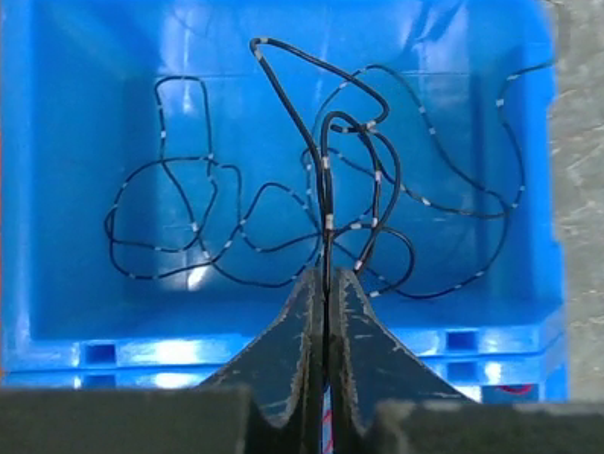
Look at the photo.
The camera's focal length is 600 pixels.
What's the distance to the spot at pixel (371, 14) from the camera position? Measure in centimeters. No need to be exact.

About 25 centimeters

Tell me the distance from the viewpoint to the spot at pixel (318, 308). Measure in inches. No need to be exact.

About 5 inches

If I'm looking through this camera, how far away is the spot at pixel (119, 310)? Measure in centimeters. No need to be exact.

About 30 centimeters

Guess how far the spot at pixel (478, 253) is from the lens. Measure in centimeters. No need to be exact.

About 33 centimeters

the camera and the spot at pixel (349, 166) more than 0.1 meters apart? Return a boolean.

True

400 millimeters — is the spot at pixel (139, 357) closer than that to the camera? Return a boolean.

True

